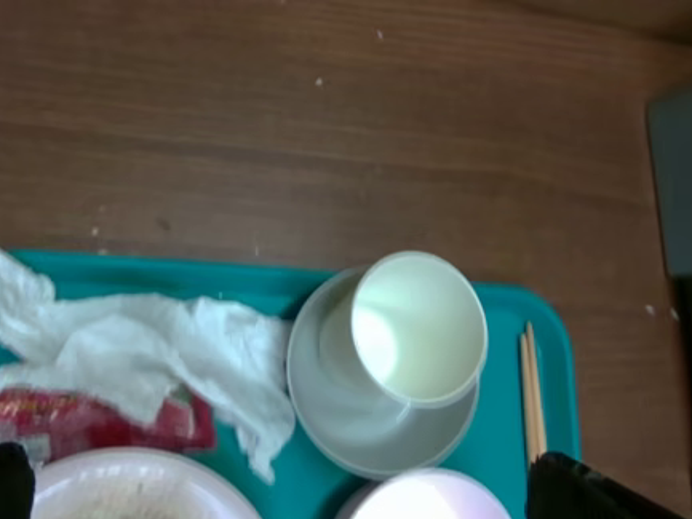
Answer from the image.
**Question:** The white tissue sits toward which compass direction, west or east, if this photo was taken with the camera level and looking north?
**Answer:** west

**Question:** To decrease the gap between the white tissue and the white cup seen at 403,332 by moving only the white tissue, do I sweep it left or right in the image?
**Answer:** right

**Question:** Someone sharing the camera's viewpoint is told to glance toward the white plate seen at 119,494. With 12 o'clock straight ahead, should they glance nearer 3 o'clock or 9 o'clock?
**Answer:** 9 o'clock

